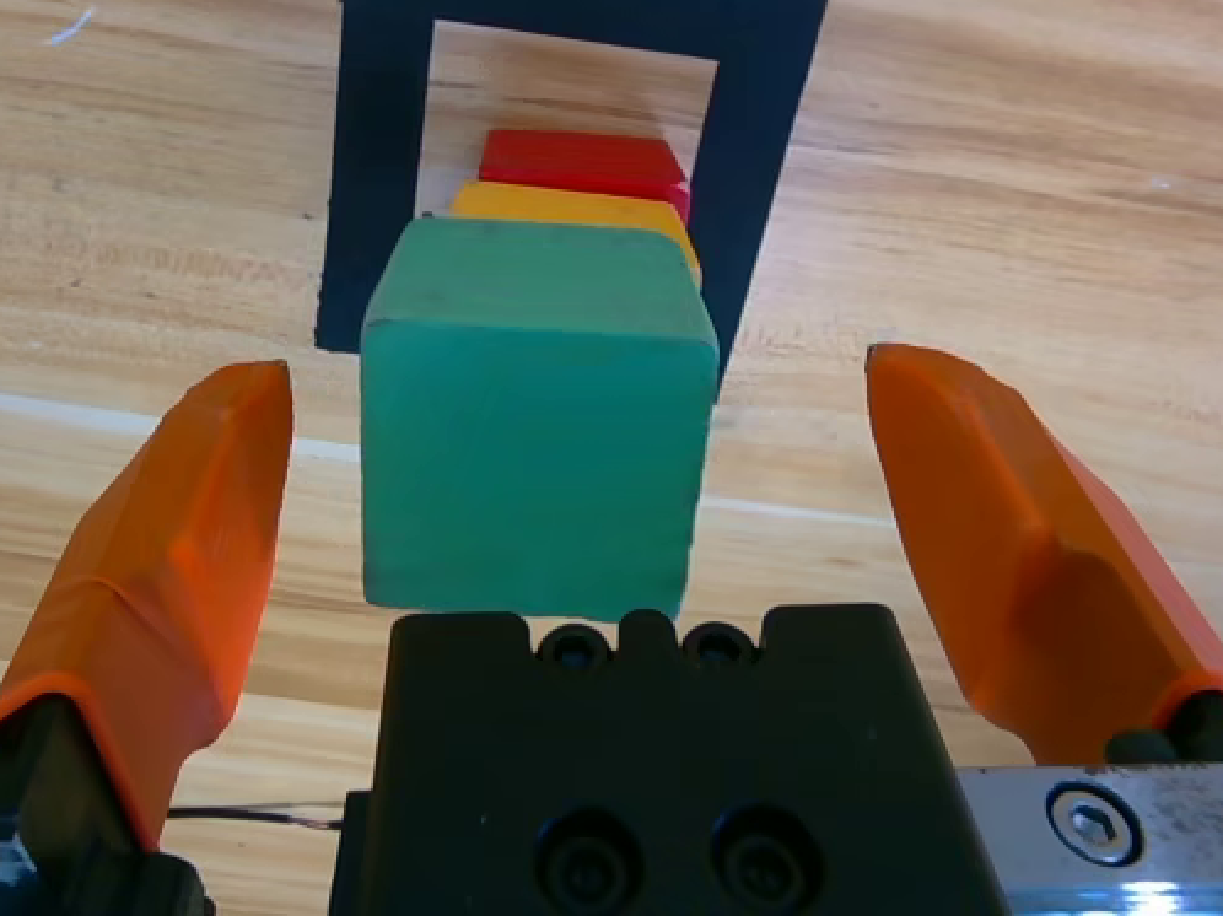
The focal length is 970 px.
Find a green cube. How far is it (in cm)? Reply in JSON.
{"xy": [536, 357], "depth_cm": 11.1}
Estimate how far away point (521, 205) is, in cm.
17.3
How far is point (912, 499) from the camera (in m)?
0.124
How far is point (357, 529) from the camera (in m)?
0.265
